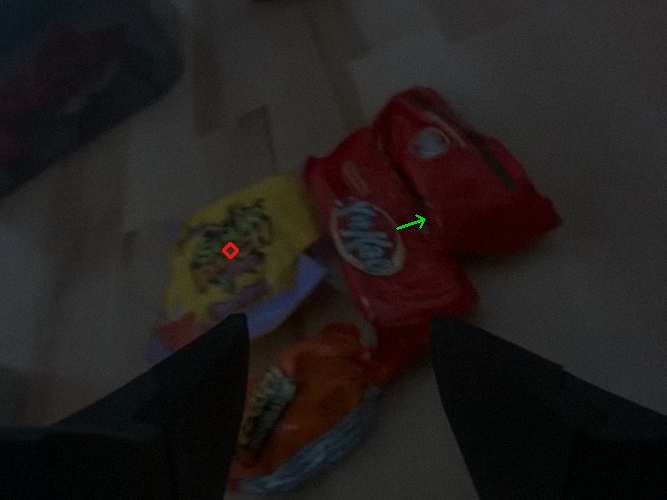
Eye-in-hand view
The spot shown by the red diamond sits 17.1 centimeters from the camera.
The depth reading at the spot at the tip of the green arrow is 14.6 centimeters.
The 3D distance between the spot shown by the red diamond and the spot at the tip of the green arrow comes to 7.3 centimeters.
